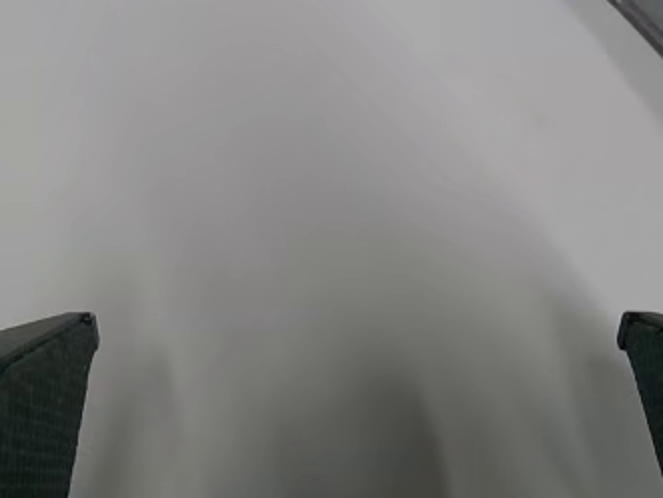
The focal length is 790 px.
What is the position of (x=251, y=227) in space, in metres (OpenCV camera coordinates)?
(-0.015, -0.004, 0.143)

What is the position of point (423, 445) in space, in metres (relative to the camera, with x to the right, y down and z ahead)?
(0.014, 0.029, 0.118)

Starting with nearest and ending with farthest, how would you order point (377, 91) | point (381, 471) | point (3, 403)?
point (3, 403) → point (381, 471) → point (377, 91)

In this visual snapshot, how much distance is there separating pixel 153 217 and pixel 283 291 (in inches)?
1.18

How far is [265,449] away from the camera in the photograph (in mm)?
117

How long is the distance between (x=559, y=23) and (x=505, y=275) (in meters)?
0.070

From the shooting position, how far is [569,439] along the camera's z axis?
0.117 m

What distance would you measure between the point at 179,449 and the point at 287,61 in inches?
3.49

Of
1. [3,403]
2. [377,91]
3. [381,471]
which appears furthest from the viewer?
[377,91]

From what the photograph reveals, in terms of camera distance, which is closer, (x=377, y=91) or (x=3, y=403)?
(x=3, y=403)

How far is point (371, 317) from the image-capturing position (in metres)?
0.131

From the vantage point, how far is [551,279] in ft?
0.440

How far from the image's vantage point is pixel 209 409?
12.1cm

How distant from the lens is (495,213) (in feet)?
0.469

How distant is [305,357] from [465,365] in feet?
0.083

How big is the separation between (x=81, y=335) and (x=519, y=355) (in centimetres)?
6.7

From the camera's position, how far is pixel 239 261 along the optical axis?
13.9 cm

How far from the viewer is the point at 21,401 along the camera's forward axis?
74 mm

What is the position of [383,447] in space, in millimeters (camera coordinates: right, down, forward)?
(8, 30, 119)

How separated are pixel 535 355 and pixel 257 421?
1.76 inches

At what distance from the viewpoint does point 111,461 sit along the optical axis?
11.7 cm
